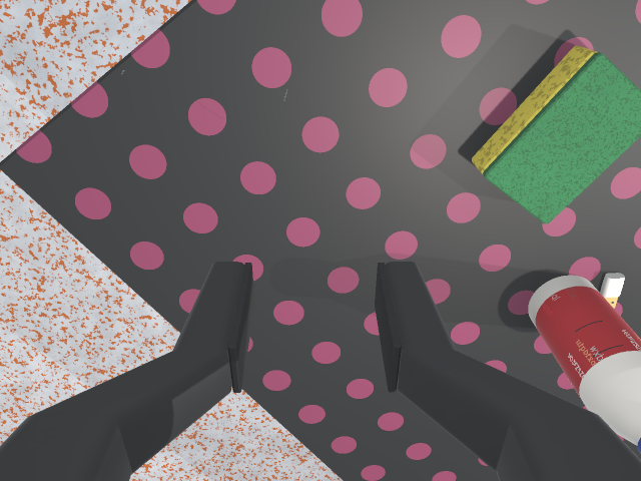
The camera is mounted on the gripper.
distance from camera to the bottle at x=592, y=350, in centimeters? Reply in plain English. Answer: From the viewpoint of this photo, the bottle at x=592, y=350 is 33.4 cm away.
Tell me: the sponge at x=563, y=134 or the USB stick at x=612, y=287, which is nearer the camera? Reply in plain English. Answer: Of the sponge at x=563, y=134 and the USB stick at x=612, y=287, the shallower in depth is the sponge.
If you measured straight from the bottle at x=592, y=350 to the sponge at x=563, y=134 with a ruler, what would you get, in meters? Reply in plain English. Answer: A string stretched from the bottle at x=592, y=350 to the sponge at x=563, y=134 would measure 0.141 m.
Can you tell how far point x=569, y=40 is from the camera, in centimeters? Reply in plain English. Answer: In camera coordinates, point x=569, y=40 has a depth of 31.2 cm.
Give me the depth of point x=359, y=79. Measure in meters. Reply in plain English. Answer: Point x=359, y=79 has a depth from the camera of 0.319 m.
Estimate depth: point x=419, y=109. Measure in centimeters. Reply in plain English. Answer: Relative to the camera, point x=419, y=109 sits at a depth of 33.0 cm.
